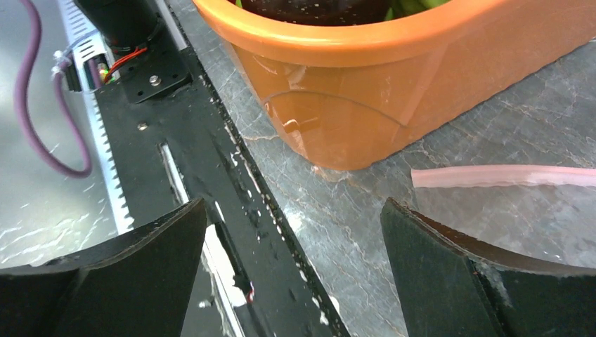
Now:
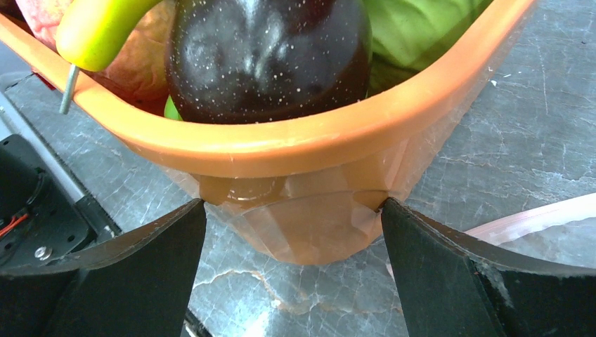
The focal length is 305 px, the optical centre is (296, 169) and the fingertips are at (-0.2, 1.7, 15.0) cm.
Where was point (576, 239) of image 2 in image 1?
[589, 202]
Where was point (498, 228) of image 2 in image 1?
[521, 171]
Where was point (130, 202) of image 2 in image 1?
[221, 62]
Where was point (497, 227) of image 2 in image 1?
[520, 170]
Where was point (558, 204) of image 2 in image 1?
[588, 170]
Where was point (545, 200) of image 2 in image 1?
[581, 165]
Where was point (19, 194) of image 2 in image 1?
[142, 29]
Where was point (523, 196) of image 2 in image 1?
[562, 156]
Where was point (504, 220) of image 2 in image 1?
[531, 167]
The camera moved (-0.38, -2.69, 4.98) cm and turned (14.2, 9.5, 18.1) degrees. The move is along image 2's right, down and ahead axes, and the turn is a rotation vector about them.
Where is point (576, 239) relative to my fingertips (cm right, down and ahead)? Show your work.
Match in image 1: (589, 202)
Lens distortion: small
Without the rotation = (589, 202) rotated by (-14.2, -9.5, -18.1) degrees = (517, 194)
Parallax in x = 517 - 576 = -59 px
Pixels from centre = 517 - 296 = 221 px
Depth = (focal length * move right - pixels from centre * move ahead) / parallax = (305 * (-0.38) - 221 * 4.98) / (-59) = (-115.9 - 1100.58) / (-59) = -1216.48 / (-59) = 20.6 cm
Right of the camera: about 19.1 cm
Down from the camera: about 4.8 cm
From the fingertips = (right, down, depth) - fingertips = (19.1, 4.8, 20.6) - (-0.2, 1.7, 15.0) = (19.3, 3.1, 5.6) cm
Is that point where the fingertips would close? no
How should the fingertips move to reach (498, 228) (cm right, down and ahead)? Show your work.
Match in image 1: (521, 171)
Lens distortion: small
Without the rotation = (521, 171) rotated by (-14.2, -9.5, -18.1) degrees = (454, 186)
Parallax in x = 454 - 498 = -44 px
Pixels from centre = 454 - 296 = 158 px
Depth = (focal length * move right - pixels from centre * move ahead) / parallax = (305 * (-0.38) - 158 * 4.98) / (-44) = (-115.9 - 786.84) / (-44) = -902.74 / (-44) = 20.5 cm
Right of the camera: about 13.8 cm
Down from the camera: about 4.0 cm
From the fingertips = (right, down, depth) - fingertips = (13.8, 4.0, 20.5) - (-0.2, 1.7, 15.0) = (14.0, 2.3, 5.5) cm
Is that point where the fingertips would close? no
